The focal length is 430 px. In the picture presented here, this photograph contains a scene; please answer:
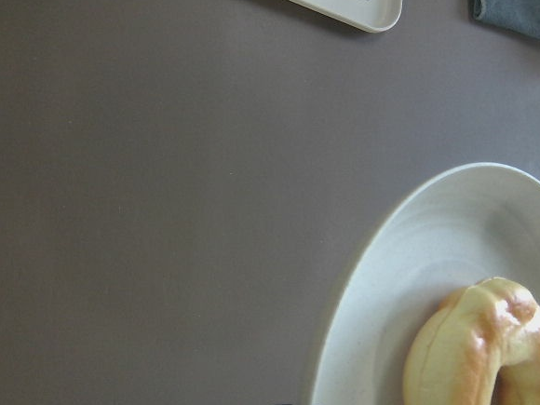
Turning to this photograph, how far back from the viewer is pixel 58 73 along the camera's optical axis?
0.307m

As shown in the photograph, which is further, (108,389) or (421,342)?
(108,389)

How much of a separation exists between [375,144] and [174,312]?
9.41 inches

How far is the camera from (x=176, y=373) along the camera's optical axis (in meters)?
0.327

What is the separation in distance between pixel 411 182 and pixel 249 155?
17.3 cm

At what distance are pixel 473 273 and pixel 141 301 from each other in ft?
0.738

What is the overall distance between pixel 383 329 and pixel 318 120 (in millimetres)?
241

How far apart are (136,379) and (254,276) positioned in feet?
0.382

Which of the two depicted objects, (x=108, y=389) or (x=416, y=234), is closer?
(x=416, y=234)

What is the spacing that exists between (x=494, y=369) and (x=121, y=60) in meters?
0.307

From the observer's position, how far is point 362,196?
0.406 meters

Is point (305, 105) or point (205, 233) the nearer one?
point (205, 233)

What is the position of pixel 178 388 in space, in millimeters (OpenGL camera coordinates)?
(-69, -140, -327)

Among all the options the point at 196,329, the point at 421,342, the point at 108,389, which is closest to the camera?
the point at 421,342

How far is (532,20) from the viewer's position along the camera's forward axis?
1.681 ft

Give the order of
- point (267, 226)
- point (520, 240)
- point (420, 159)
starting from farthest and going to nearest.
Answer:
point (420, 159)
point (267, 226)
point (520, 240)

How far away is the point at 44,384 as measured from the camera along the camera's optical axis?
291mm

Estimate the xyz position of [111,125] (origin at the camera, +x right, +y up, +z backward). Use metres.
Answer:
(-0.117, 0.057, -0.320)

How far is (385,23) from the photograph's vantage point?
0.425 m

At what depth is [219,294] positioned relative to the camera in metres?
0.344

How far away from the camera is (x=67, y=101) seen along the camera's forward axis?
309 millimetres

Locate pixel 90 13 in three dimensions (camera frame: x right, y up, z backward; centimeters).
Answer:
(-13.3, 14.0, -31.9)

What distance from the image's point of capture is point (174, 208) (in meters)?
0.334
